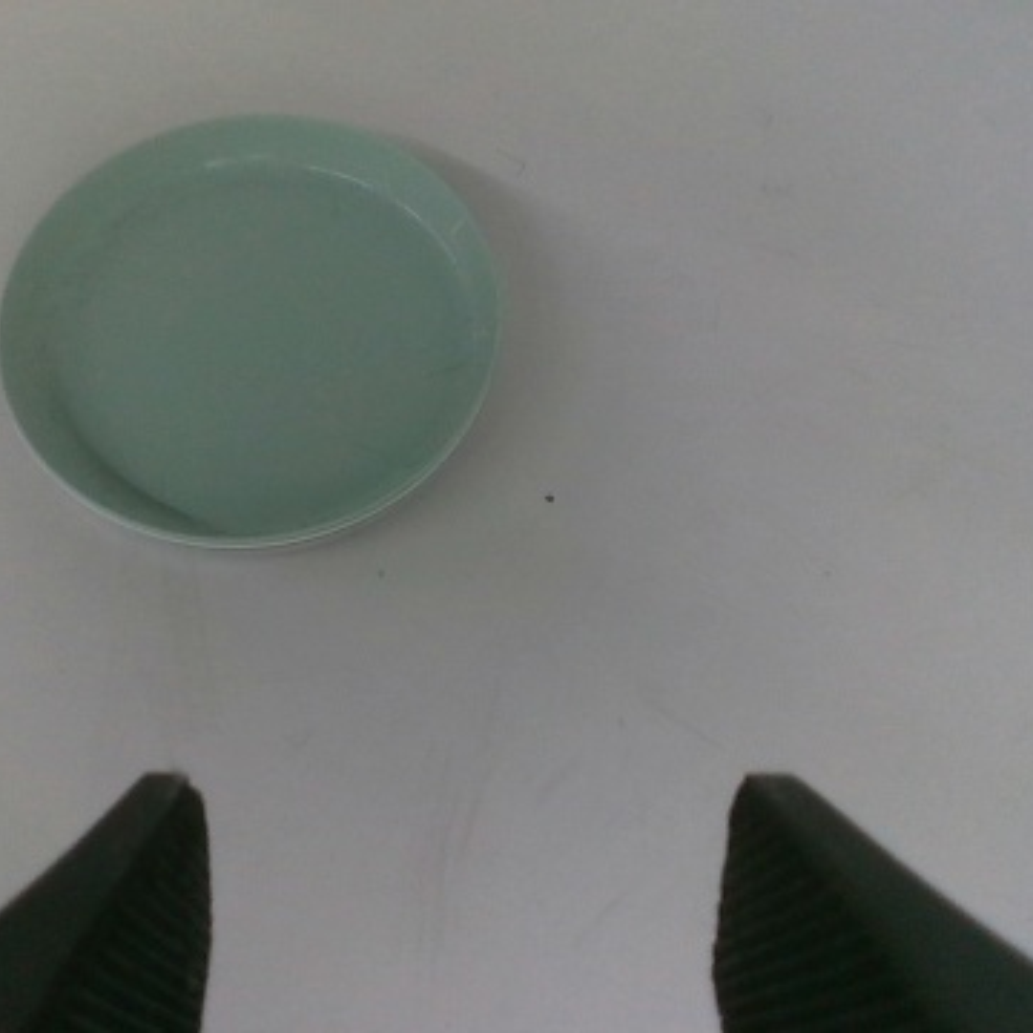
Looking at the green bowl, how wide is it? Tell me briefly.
Something like 18.5 centimeters.

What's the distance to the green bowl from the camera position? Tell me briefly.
The depth is 50.1 centimeters.

